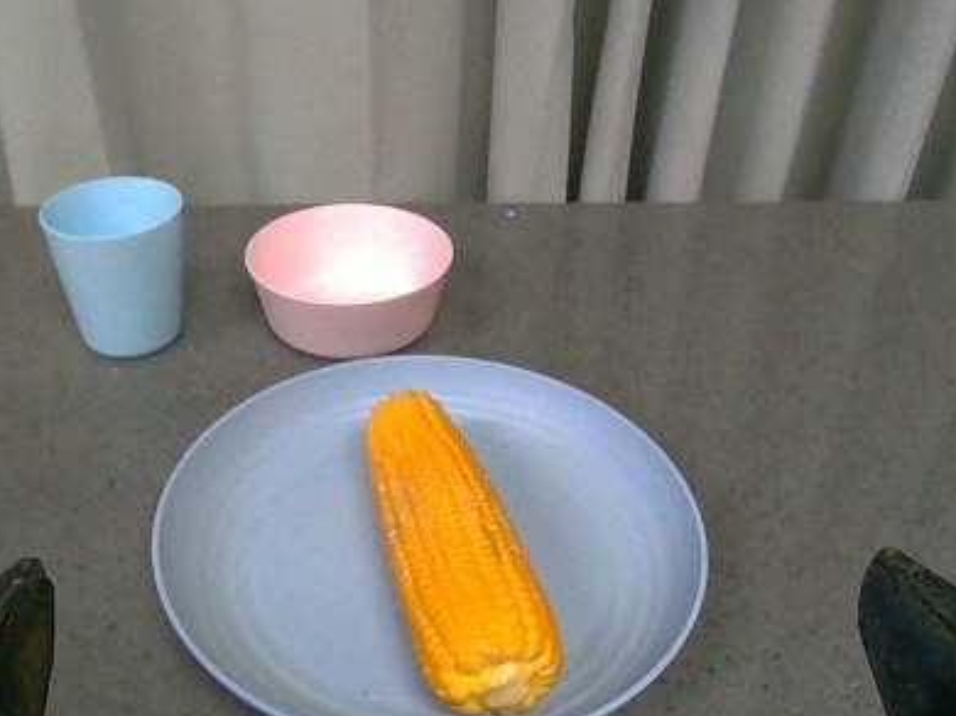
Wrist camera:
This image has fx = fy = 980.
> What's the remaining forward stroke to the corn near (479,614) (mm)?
approximately 168 mm
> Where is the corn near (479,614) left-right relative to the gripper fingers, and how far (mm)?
27 mm to the right
